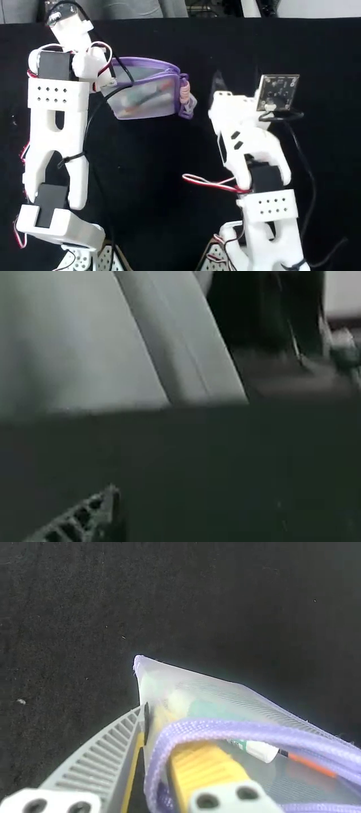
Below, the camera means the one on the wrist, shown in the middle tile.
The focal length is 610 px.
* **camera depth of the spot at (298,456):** 39.8 centimetres
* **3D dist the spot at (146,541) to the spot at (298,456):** 11.2 centimetres
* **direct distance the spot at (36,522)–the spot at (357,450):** 21.3 centimetres
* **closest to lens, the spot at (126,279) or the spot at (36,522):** The spot at (36,522)
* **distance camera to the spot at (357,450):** 39.2 centimetres
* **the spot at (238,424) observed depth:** 43.3 centimetres
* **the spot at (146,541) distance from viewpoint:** 36.9 centimetres
